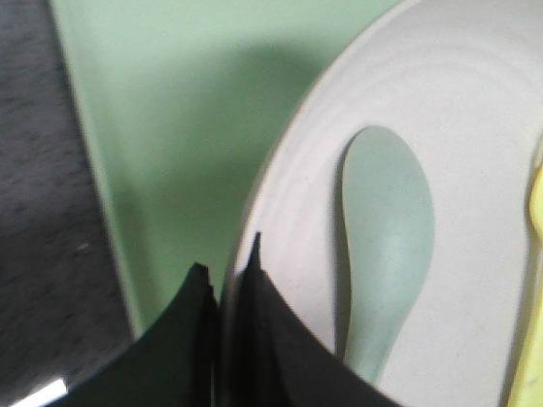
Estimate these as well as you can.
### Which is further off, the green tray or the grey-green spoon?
the green tray

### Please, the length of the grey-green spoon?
0.080 m

